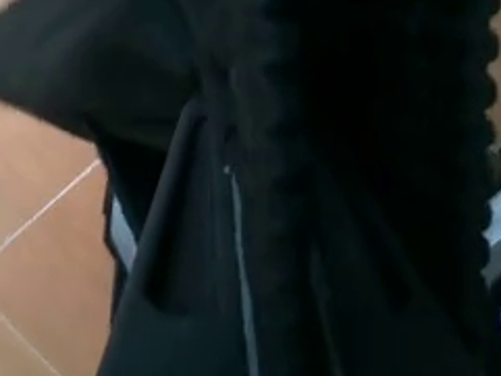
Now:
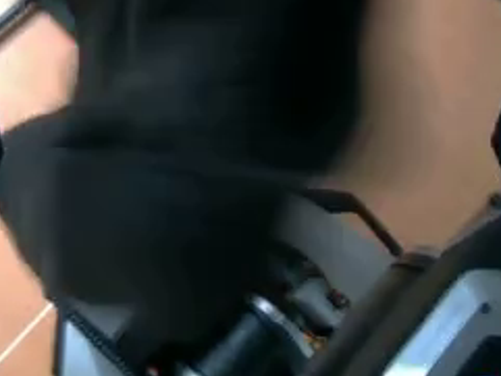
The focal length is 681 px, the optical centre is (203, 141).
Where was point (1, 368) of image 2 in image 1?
[63, 200]
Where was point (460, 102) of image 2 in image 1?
out of view
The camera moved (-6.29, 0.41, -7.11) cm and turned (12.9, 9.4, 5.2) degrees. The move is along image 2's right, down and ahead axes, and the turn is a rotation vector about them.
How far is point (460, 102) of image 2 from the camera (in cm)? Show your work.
Match in image 1: out of view, so can't triangulate
Estimated depth ≈ 148.8 cm
